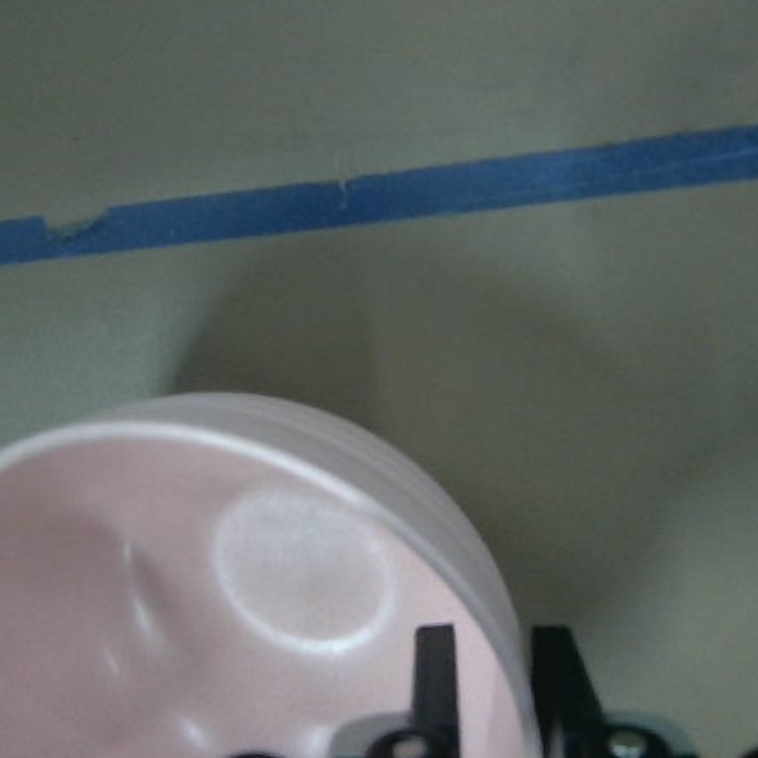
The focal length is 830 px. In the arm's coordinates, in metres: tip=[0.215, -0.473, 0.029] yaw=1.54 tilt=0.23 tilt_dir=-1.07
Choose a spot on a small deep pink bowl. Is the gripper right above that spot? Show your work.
Small deep pink bowl: pixel (170, 585)
Where the gripper would land: (493, 680)
Error right in the image ≈ -0.076 m
Error up in the image ≈ 0.007 m
Image right, in the arm's axes = (cos(yaw), sin(yaw)) = (cos(1.54), sin(1.54)) = (0.031, 1.000)
Image up, in the arm's axes = (-sin(yaw), cos(yaw)) = (-1.000, 0.031)
Move = error right * image right + error up * image up = -0.076 * (0.031, 1.000) + 0.007 * (-1.000, 0.031) = (-0.009, -0.076) m
Goal = tip + move = (0.215, -0.473) + (-0.009, -0.076) = (0.206, -0.549) m
Length of the move = sqrt((-0.009)^2 + (-0.076)^2) = 0.077 m
Lined up (within 0.02 m)? 0.077 >= 0.02, so no
